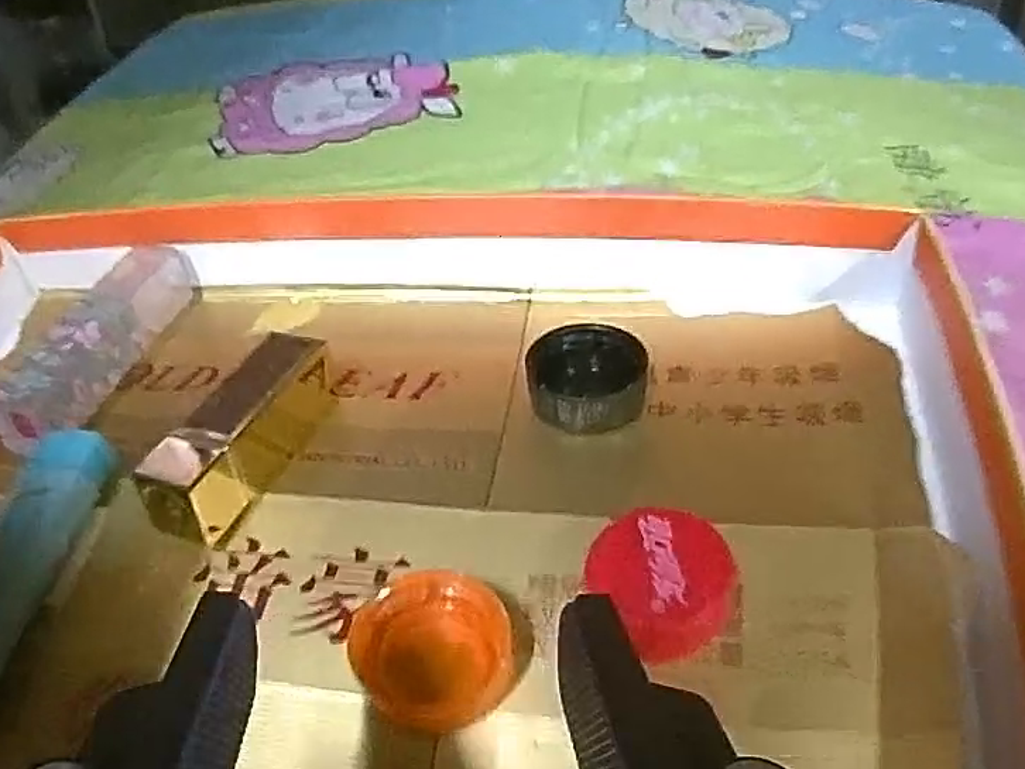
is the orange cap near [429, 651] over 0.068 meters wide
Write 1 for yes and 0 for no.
0

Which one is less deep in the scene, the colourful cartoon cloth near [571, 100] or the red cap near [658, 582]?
red cap

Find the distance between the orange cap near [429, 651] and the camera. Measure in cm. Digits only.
15.7

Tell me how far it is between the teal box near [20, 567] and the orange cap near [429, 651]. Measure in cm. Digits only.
9.9

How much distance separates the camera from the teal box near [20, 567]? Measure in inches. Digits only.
7.3

